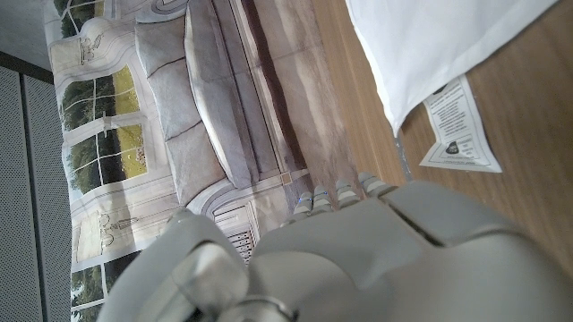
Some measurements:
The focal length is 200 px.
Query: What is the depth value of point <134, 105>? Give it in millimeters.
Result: Around 629 mm.
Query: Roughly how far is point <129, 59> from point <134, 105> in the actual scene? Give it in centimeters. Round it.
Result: Roughly 14 cm.
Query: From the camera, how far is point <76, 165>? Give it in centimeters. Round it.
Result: Its depth is about 59 cm.
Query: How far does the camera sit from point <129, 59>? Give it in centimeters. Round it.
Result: Roughly 63 cm.
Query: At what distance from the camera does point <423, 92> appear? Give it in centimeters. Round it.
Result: About 17 cm.
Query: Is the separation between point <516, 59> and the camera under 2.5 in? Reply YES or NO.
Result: NO.
